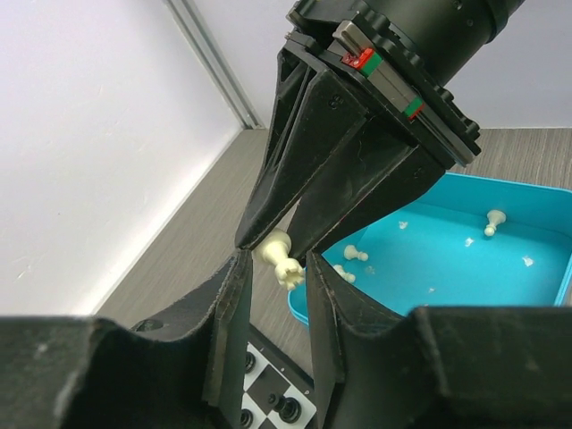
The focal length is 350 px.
Quick one: the spot at pixel (x=348, y=180) nearer the lens than the spot at pixel (x=161, y=45)?
yes
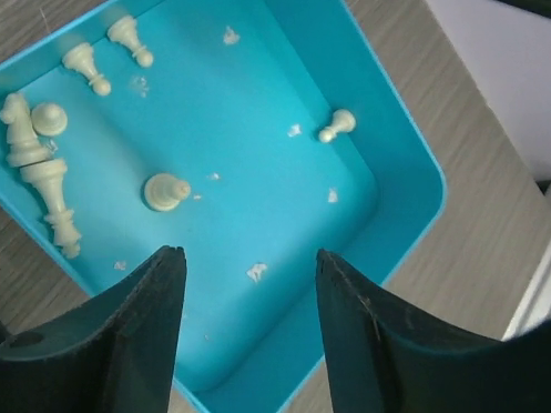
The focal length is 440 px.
Quick one: the spot at pixel (x=144, y=300) nearer the lens than the spot at pixel (x=295, y=12)?
yes
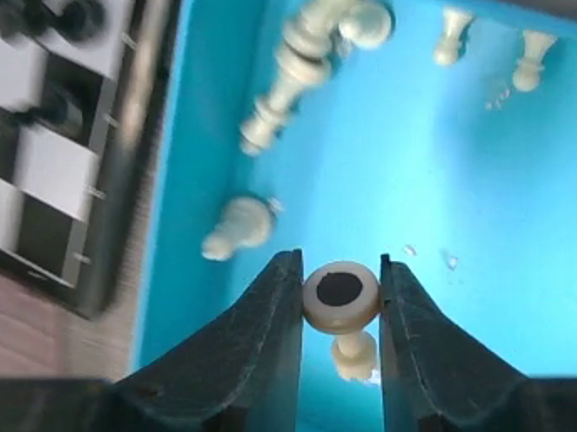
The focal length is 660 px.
Quick one: the spot at pixel (x=354, y=238) nearer the lens than the spot at pixel (x=512, y=89)?
no
